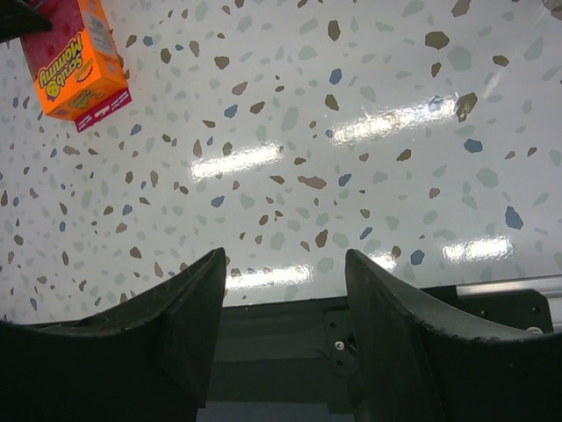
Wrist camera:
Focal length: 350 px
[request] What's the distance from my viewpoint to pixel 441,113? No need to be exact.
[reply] About 0.32 m
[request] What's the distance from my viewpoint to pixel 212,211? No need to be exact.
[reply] About 0.40 m
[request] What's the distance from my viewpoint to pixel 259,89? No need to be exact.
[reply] About 0.37 m
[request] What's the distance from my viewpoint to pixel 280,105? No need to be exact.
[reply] About 0.37 m
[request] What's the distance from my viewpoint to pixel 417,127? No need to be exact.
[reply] About 0.33 m
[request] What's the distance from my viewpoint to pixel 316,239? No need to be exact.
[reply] About 0.37 m
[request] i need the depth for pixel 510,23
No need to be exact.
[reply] About 0.29 m
